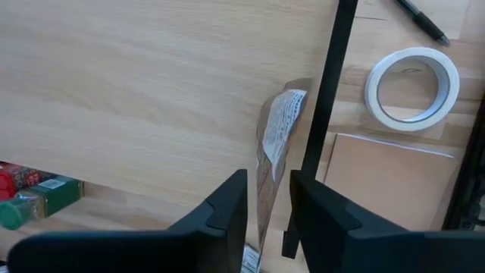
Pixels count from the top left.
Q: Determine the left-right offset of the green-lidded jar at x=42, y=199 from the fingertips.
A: Looks like 314 millimeters to the left.
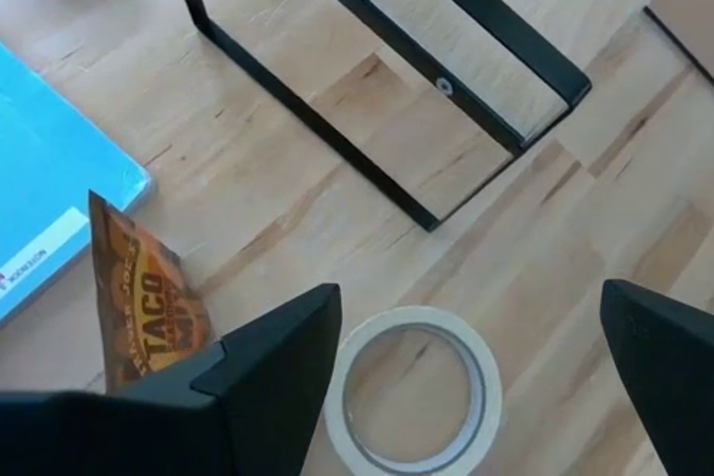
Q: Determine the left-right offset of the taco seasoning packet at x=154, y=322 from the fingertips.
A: Looks like 118 millimeters to the left.
